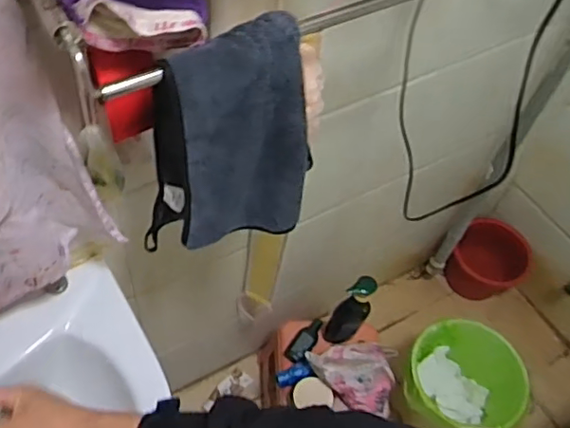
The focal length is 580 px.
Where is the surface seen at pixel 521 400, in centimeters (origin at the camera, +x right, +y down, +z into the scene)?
(50.7, 40.6, 132.5)

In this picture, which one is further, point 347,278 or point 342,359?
point 347,278

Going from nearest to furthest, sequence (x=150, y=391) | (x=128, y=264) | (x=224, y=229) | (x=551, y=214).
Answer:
(x=224, y=229)
(x=150, y=391)
(x=128, y=264)
(x=551, y=214)

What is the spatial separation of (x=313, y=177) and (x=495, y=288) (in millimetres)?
630

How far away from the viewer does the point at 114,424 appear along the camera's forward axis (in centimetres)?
51.1

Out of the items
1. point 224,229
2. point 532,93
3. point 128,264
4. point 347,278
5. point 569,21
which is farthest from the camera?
point 347,278

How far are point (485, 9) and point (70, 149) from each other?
29.33 inches

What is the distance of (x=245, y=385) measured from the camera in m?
1.571

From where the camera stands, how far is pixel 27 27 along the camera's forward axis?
1.704ft

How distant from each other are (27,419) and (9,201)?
0.724 feet

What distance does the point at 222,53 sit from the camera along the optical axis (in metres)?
0.521

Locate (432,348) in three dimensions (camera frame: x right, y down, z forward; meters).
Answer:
(0.351, 0.324, 1.444)

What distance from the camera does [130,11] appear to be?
0.486 m

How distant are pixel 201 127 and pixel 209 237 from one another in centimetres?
17.3

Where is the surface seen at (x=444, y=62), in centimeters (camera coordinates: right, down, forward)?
(29.7, -28.6, 114.5)

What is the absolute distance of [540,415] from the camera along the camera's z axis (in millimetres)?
1515

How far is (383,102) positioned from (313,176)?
26.8 cm

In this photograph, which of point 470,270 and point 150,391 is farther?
point 470,270

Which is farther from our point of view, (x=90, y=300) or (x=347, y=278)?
(x=347, y=278)

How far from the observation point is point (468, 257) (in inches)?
65.99

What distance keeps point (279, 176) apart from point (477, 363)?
927 mm

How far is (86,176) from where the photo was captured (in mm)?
659

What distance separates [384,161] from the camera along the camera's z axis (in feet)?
4.542
